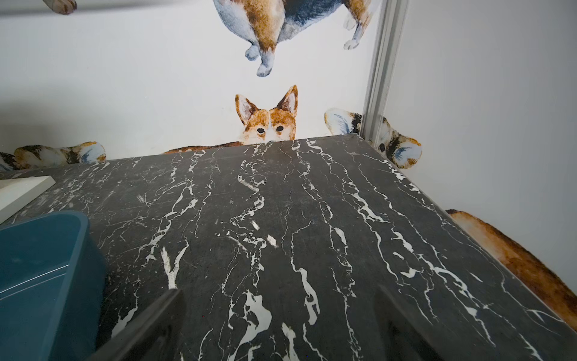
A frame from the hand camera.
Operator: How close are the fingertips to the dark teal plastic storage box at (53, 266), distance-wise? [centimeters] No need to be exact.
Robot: Around 30 cm.
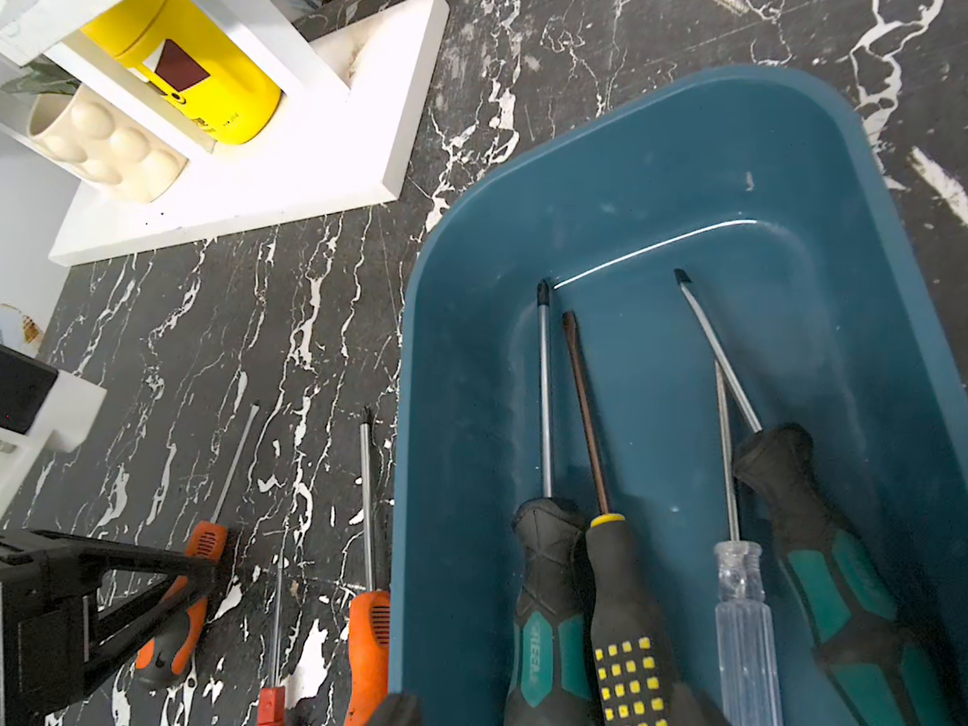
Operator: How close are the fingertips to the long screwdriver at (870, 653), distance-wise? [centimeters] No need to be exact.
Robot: Around 10 cm.
